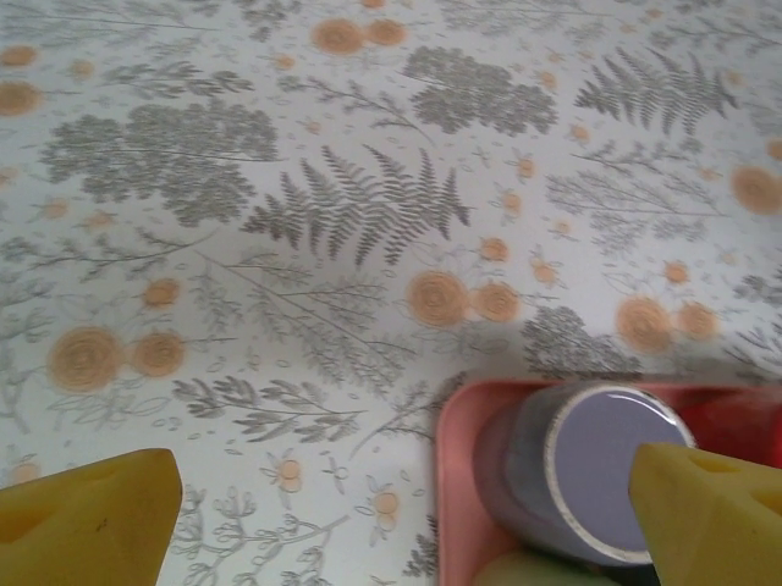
How far to the side of the end effector does the upside-down purple mug near [605, 469] lie? Answer in m. Use signs: + is right.
Answer: 0.088
Does the TCP fall short of the upside-down purple mug near [605, 469] after 0.1 meters along its heading? (Y/N)
Answer: N.
